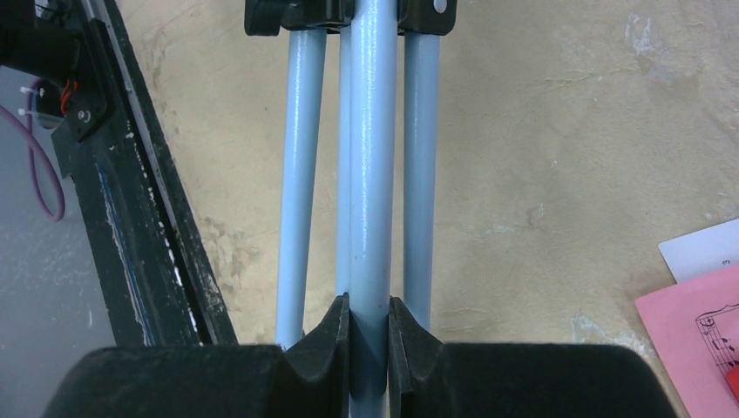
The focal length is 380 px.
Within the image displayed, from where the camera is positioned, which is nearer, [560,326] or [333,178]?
[560,326]

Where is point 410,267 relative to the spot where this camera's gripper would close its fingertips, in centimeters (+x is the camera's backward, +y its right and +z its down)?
(-0.2, 1.6, -1.5)

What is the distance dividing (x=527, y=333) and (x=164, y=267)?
1.075 feet

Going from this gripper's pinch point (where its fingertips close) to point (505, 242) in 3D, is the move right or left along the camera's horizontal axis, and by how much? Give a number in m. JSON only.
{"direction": "right", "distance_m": 0.082}

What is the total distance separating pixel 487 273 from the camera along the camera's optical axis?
0.774 feet

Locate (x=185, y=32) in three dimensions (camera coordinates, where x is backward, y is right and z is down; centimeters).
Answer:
(-37.5, -19.1, -18.1)

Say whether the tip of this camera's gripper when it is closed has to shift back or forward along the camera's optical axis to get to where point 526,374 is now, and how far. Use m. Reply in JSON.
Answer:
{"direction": "back", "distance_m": 0.114}

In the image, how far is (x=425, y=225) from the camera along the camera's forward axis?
0.476 feet

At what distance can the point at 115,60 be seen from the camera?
432 millimetres

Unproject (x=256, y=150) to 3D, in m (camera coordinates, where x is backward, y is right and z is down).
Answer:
(-0.325, -0.103, -0.055)

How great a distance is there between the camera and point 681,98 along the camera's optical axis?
19.7 centimetres

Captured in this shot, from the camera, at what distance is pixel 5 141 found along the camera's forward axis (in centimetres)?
51.0

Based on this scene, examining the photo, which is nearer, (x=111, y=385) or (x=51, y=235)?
(x=111, y=385)

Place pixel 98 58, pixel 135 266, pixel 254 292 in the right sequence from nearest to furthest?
pixel 254 292, pixel 135 266, pixel 98 58

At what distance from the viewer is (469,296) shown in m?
0.240

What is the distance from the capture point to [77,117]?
1.409 feet

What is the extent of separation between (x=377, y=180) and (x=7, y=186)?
2.094 ft

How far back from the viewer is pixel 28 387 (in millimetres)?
454

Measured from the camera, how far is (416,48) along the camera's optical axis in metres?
0.129

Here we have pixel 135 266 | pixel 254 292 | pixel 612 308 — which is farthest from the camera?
pixel 135 266

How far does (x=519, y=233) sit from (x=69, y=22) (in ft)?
1.845

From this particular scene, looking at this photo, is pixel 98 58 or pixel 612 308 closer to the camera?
pixel 612 308

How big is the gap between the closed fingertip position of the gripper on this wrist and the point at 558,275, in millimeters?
130

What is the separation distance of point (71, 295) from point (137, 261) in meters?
0.121

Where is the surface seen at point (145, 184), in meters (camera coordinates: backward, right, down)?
(-0.384, -0.236, -0.030)

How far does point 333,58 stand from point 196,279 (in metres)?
0.233

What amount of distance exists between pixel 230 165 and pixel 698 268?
337mm
